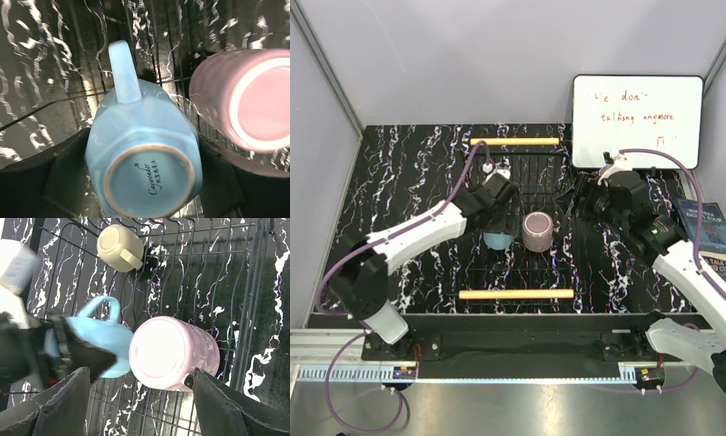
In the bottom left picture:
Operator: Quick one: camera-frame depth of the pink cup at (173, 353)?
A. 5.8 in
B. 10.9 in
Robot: B.
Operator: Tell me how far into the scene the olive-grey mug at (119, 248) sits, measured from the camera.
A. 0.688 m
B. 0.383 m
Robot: B.
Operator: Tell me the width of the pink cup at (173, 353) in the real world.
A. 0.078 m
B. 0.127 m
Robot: A.
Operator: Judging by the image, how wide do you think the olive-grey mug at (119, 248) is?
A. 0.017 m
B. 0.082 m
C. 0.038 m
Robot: B.
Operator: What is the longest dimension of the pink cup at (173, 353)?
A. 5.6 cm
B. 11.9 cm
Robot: B.
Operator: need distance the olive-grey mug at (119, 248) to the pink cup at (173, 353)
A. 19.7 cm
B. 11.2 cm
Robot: A.
